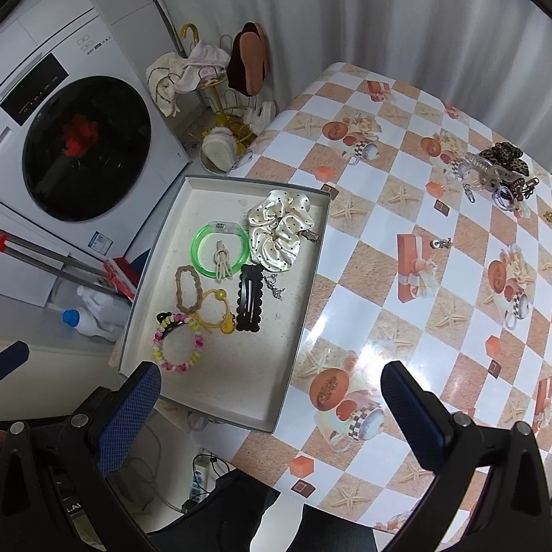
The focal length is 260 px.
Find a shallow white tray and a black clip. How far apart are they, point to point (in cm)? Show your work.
Shallow white tray: pixel (235, 382), depth ≈ 29.7 cm
Black clip: pixel (249, 304), depth ≈ 31.0 cm
Gap across the image ≈ 9.6 cm
Depth gap = 31.0 − 29.7 = 1.3 cm
Straight-line distance = √(gap across the image² + depth gap²) = √(9.6² + 1.3²) = 9.7 cm
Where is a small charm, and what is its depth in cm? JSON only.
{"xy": [440, 243], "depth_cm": 30.3}
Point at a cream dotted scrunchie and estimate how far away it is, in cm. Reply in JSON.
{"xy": [281, 232], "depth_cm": 29.5}
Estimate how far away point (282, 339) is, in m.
0.303
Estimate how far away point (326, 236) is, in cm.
33.0
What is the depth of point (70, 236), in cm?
70.3
